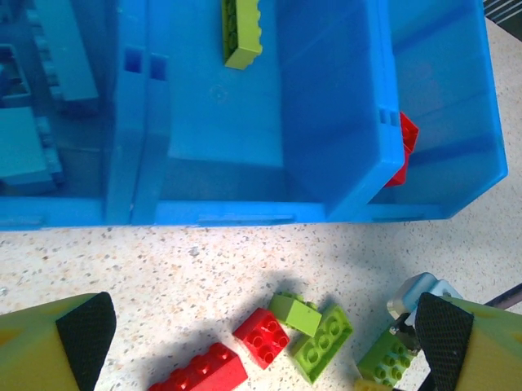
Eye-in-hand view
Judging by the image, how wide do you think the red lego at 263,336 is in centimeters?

3.6 cm.

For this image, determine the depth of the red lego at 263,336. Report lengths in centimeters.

24.5 cm.

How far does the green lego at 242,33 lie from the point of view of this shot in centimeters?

25.7 cm.

